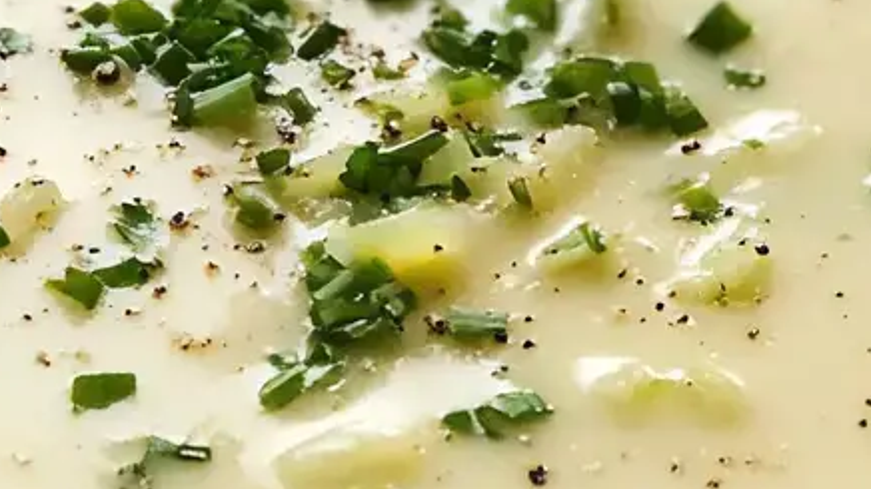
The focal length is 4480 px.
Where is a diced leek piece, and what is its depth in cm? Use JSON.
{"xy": [354, 462], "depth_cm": 31.8}
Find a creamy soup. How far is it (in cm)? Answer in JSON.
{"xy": [474, 106], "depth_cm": 34.9}
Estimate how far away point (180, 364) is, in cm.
32.8
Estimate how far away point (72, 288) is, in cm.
33.1
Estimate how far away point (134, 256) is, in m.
0.336
